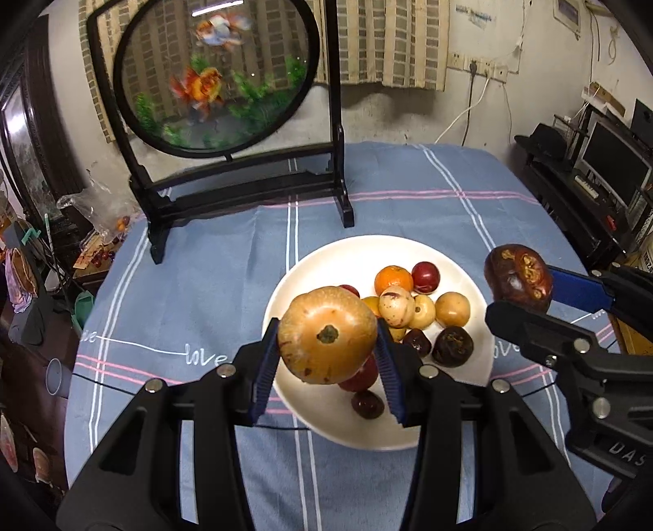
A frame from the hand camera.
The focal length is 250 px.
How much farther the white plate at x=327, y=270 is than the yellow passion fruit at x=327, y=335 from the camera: 8 inches.
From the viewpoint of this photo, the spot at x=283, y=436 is 8 inches away.
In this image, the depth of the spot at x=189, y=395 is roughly 3 inches.
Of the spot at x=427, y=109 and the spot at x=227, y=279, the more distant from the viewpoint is the spot at x=427, y=109.
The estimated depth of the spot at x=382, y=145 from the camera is 21 inches.
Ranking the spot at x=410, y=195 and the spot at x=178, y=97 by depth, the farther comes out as the spot at x=410, y=195.
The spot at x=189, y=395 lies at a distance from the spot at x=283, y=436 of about 8 inches.
